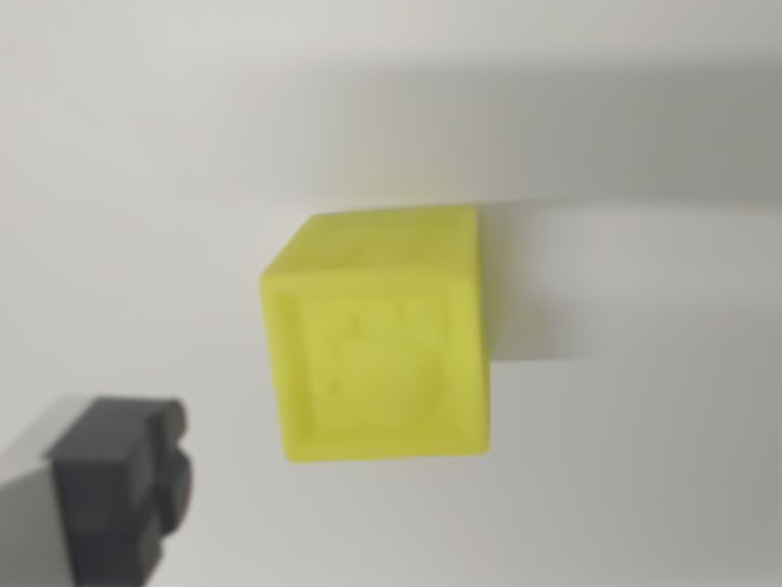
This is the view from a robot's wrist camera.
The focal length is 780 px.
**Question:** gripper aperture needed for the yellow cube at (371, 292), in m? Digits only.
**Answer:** 0.055

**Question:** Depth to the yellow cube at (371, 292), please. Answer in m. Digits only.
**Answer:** 0.201

